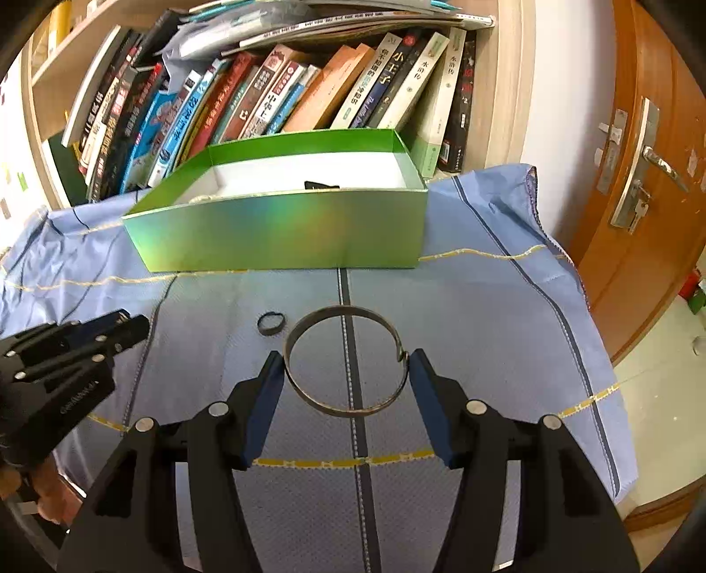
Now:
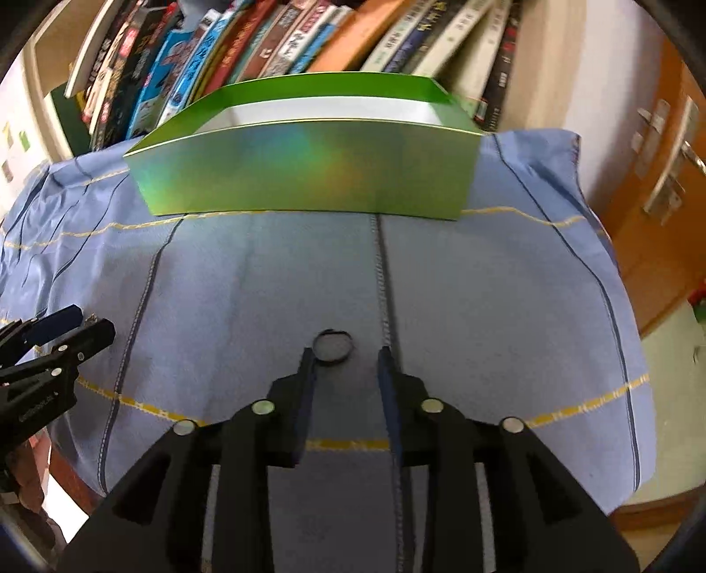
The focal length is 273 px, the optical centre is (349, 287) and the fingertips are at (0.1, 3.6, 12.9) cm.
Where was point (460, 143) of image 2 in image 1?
[410, 201]
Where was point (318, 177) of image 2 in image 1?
[289, 242]
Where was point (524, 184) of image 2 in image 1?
[485, 221]
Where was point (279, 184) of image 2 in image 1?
[256, 248]
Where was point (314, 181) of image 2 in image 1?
[286, 245]
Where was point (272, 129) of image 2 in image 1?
[249, 202]
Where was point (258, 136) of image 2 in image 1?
[237, 208]
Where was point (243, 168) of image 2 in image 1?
[226, 233]
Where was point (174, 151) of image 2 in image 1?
[165, 218]
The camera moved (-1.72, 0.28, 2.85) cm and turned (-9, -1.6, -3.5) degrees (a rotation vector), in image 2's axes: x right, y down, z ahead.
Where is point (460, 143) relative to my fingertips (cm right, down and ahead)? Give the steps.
In image 1: (410, 201)
Lens distortion: too large to triangulate
Depth by eye ≈ 13.7 cm
Right of the camera ≈ 6.6 cm
Down from the camera ≈ -8.7 cm
Offset = (right, down, depth) - fingertips = (6.6, -8.7, 13.7) - (0.1, 3.6, 12.9) = (6.5, -12.3, 0.8) cm
Between the fingers? no
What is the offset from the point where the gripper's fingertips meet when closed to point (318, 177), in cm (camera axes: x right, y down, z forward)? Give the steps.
In image 1: (289, 242)
Lens distortion: small
With the camera's turn undone = (289, 242) rotated by (9, 1.6, 3.5) degrees = (299, 193)
Parallax in x = 299 - 318 = -19 px
Pixels from centre = 299 - 349 = -50 px
Depth = (focal length × move right - pixels from centre × move ahead) / parallax = (273 × (-1.72) - (-50) × 2.85) / (-19) = (-469.56 - (-142.5)) / (-19) = -327.06 / (-19) = 17.2 cm
Right of the camera ≈ -2.1 cm
Down from the camera ≈ -7.4 cm
Offset = (right, down, depth) - fingertips = (-2.1, -7.4, 17.2) - (0.1, 3.6, 12.9) = (-2.2, -11.0, 4.3) cm
Between the fingers? no
